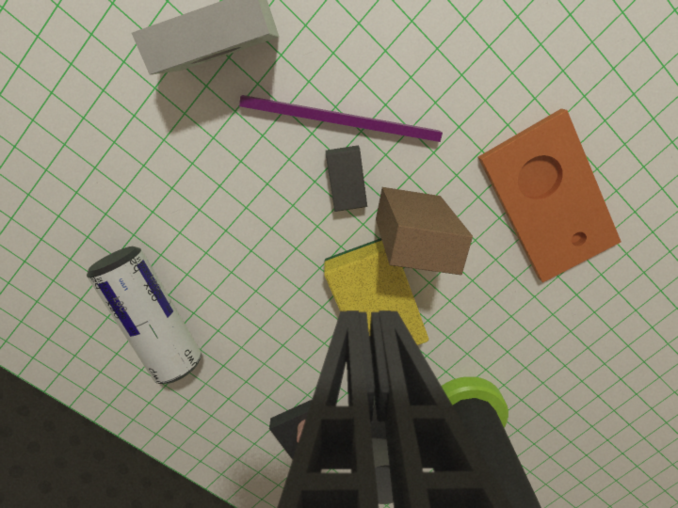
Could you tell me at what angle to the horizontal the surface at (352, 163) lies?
~0 deg

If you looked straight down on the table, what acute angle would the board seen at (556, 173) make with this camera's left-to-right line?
~59 deg

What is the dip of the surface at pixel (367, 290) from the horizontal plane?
~0 deg

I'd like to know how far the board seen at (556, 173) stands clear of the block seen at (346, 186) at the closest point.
~4.3 inches

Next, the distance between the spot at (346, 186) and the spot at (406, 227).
~4.0 inches

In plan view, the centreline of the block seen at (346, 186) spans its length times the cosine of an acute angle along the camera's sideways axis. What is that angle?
~82 deg

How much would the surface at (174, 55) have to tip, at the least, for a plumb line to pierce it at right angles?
~0 deg

